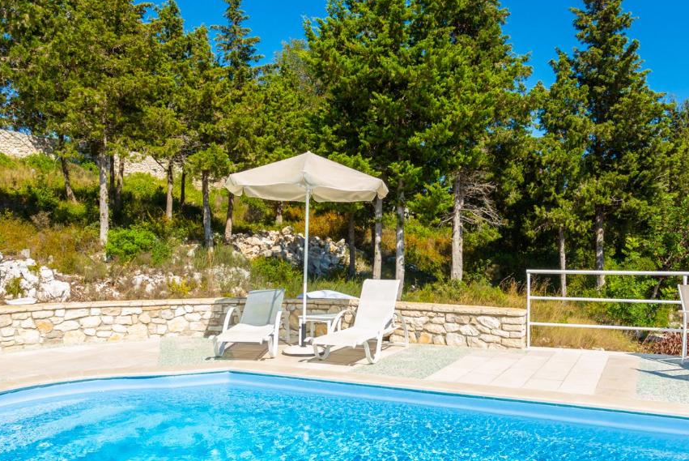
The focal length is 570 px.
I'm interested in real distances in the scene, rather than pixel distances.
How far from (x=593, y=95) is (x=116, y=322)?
18580 millimetres

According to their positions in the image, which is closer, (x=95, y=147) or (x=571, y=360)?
(x=571, y=360)

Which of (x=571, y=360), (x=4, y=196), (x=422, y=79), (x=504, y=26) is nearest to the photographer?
(x=571, y=360)

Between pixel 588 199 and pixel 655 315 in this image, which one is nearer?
pixel 655 315

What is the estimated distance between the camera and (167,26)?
2111 centimetres

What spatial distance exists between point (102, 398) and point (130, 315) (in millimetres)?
3067

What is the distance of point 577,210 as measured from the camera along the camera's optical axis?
20051mm

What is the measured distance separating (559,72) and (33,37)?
56.1ft

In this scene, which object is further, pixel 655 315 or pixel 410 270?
pixel 410 270

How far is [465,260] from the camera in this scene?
23.1 metres

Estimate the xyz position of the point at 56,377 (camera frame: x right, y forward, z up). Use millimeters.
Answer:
(-3230, 6466, -1657)

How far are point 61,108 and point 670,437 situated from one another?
13.6 meters

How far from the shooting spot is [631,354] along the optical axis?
27.3 feet

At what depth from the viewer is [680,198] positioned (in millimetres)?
20971

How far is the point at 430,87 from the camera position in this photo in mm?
13317

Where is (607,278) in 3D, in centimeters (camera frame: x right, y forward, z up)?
(854, 1824, -154)

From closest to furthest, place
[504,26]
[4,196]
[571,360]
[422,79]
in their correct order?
[571,360] → [422,79] → [4,196] → [504,26]

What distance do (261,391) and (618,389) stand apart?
4.04 metres

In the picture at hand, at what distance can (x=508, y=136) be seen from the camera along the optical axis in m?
18.8

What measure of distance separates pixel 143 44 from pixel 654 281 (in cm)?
1777

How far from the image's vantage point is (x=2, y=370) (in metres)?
6.99

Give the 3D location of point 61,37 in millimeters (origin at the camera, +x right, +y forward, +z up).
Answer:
(-6620, 13633, 4516)

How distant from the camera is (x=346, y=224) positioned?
22607 mm
